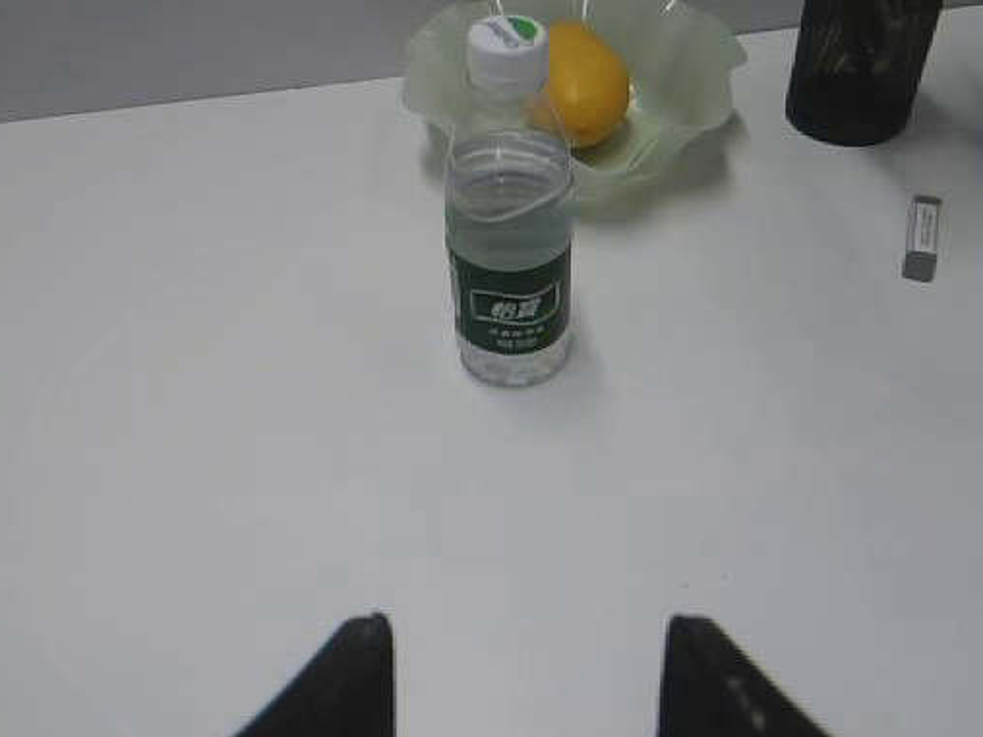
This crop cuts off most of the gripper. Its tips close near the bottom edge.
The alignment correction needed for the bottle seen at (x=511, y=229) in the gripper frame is 0.1 centimeters left and 0.9 centimeters up.
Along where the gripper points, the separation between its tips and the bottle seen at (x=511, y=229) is 31.5 centimeters.
